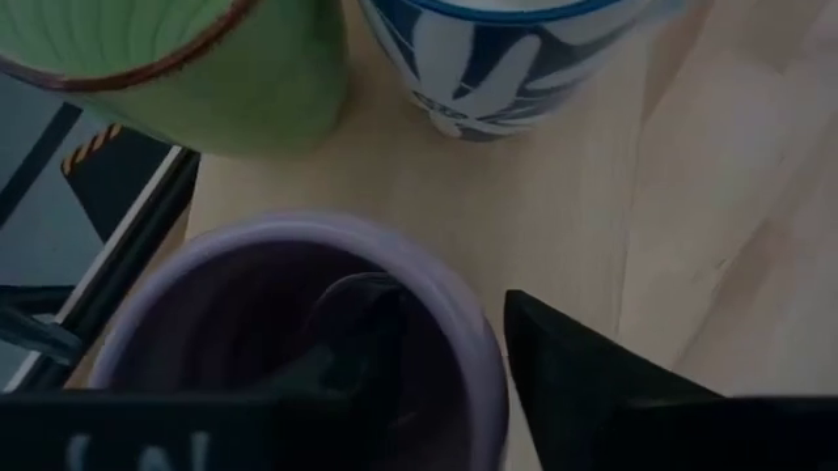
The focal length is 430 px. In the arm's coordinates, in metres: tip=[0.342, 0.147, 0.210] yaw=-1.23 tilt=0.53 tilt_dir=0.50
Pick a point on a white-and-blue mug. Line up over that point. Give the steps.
White-and-blue mug: at (492, 64)
Going straight down, the gripper lands at: (463, 313)
Offset right in the image ≈ 0.008 m
Offset up in the image ≈ 0.056 m
Image right, in the arm's axes = (cos(yaw), sin(yaw)) = (cos(-1.23), sin(-1.23)) = (0.334, -0.942)
Image up, in the arm's axes = (-sin(yaw), cos(yaw)) = (0.942, 0.334)
Move = offset right · image right + offset up · image up = 0.008 · (0.334, -0.942) + 0.056 · (0.942, 0.334) = (0.055, 0.011) m
Goal = tip + move = (0.342, 0.147) + (0.055, 0.011) = (0.397, 0.158) m
Distance to move = √(0.055² + 0.011²) = 0.056 m
Lined up to begin with (within 0.02 m)? 0.056 ≥ 0.02, so no
